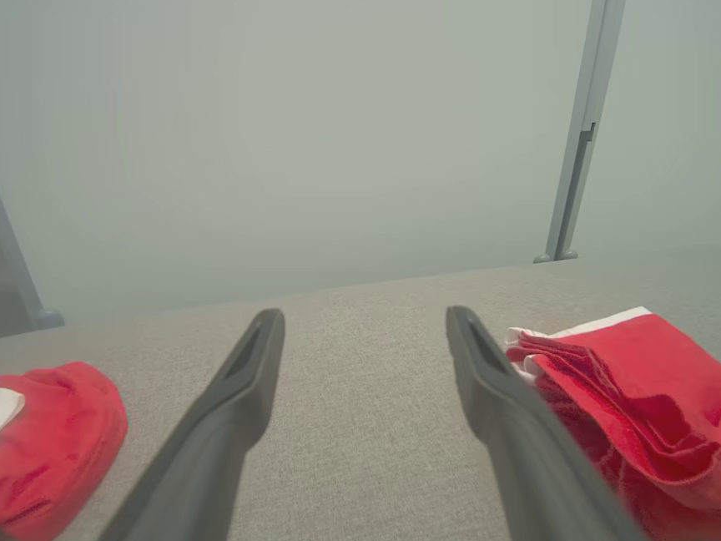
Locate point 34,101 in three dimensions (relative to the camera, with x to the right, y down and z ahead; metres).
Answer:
(-0.443, -0.230, 0.564)

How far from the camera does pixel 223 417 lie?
0.069 meters

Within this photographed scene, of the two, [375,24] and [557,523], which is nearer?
[557,523]

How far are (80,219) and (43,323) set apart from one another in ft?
0.684

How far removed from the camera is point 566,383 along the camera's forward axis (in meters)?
0.201

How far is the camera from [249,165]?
2.170 feet

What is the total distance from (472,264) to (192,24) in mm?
612

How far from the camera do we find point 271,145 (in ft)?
2.154

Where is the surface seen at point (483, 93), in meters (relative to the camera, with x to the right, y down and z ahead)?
(0.208, -0.298, 0.698)

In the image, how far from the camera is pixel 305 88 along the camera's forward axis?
2.083 ft

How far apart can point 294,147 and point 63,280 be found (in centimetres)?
43.5

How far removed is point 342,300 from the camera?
0.431 m

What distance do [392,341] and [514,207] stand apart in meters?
0.561

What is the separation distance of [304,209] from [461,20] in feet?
1.271

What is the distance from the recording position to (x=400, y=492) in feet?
0.701

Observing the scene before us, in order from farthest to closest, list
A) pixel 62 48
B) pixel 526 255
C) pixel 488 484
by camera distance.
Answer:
pixel 526 255, pixel 62 48, pixel 488 484

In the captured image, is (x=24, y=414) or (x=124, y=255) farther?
(x=124, y=255)

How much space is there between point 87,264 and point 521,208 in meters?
0.775

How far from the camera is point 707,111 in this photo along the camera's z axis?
80.0 cm

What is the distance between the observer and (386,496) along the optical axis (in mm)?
212

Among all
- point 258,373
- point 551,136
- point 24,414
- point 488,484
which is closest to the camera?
point 258,373

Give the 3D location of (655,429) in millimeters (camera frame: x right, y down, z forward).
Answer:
(127, 69, 167)

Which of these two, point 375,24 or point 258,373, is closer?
point 258,373
